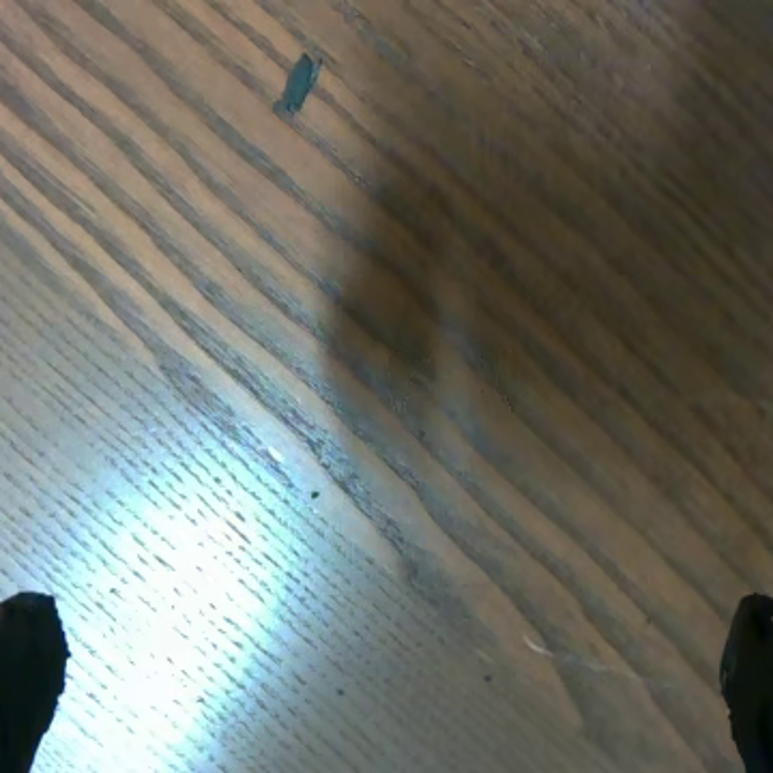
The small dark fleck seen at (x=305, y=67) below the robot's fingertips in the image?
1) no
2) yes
1)
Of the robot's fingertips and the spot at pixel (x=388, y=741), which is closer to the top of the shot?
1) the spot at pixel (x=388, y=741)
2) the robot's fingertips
2)
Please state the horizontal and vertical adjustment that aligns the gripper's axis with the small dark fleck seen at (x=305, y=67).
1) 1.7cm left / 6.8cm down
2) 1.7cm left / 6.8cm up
2)
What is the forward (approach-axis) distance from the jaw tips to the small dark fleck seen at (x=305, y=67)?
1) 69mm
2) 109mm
2)
